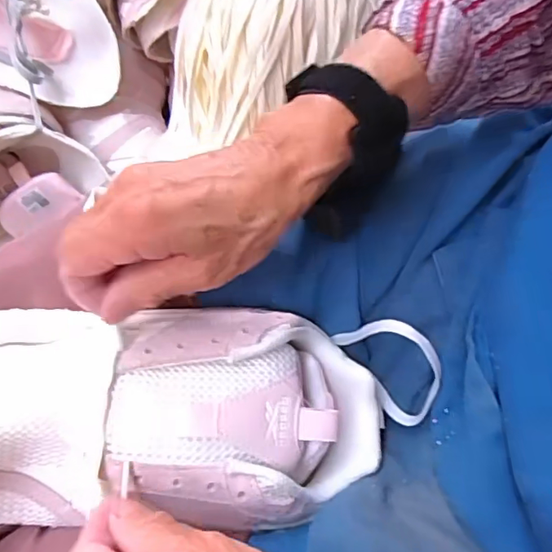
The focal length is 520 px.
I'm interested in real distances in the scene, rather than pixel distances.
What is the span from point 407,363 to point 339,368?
5.1 cm

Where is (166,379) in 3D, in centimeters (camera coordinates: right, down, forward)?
(-5.4, 5.1, 26.2)

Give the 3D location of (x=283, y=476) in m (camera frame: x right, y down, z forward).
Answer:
(0.003, 0.096, 0.259)

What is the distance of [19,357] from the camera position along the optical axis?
25.9 centimetres

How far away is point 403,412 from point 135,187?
0.717 ft

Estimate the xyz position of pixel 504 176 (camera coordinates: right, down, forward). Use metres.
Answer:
(0.143, -0.063, 0.323)

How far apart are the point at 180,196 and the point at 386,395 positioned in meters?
0.198

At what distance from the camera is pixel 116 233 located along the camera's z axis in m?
0.220

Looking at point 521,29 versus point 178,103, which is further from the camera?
point 178,103

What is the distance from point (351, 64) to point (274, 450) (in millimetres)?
195

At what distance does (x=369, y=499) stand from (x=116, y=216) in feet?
0.647

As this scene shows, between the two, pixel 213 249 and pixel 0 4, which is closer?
pixel 213 249

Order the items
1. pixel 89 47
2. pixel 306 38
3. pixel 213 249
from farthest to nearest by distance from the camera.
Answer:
pixel 89 47, pixel 306 38, pixel 213 249

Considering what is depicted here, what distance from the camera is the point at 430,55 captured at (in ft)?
0.790

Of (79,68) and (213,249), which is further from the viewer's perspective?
(79,68)

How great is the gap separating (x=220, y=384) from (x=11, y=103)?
0.457 metres

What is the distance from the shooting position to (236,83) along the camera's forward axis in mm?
514

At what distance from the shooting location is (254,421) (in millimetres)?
266

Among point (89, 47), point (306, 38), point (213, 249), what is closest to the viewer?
point (213, 249)

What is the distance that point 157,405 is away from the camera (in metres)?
0.255

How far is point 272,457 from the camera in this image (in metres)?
0.267

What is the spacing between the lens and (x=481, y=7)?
24.2 centimetres

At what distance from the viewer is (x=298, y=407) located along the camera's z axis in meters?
0.277
